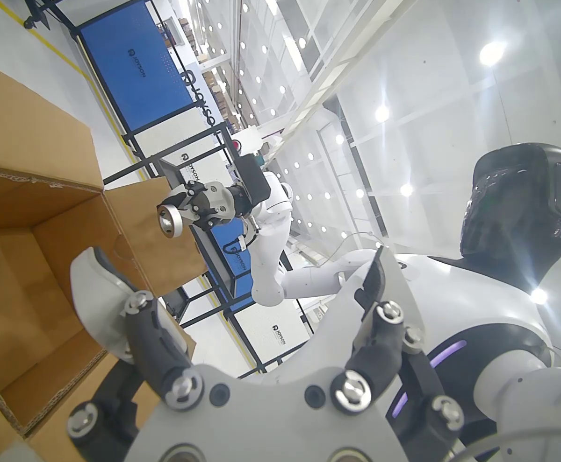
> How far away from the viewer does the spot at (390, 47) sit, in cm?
424 centimetres.
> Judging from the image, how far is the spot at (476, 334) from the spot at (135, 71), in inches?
147 inches.
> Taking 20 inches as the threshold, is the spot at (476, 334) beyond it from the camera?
No.
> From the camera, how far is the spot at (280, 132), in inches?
273 inches.
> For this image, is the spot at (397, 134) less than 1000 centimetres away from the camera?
Yes.
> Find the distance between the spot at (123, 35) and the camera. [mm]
2504 millimetres.
